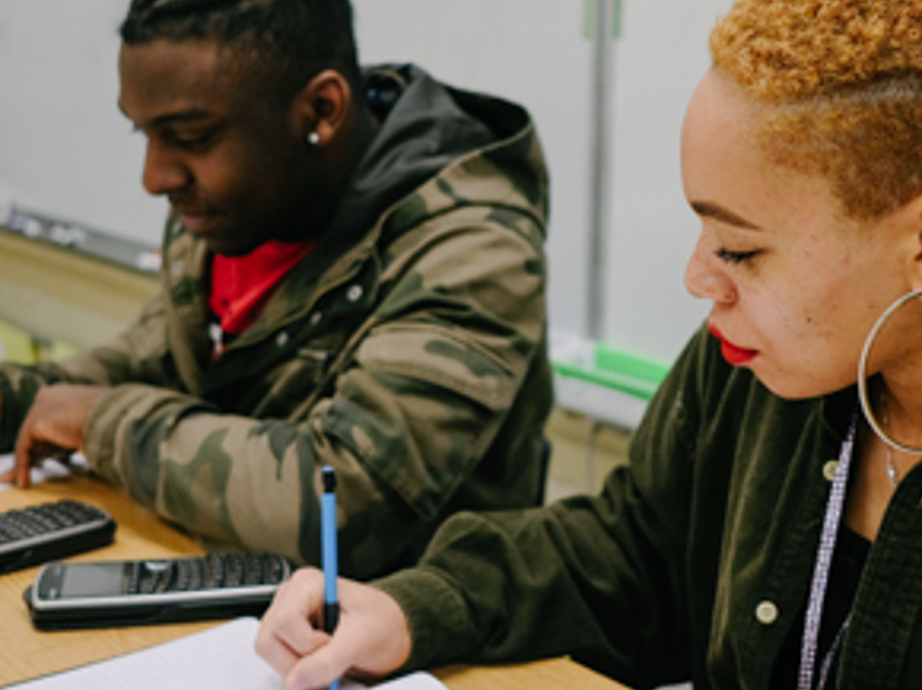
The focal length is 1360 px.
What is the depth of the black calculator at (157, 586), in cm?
123.0
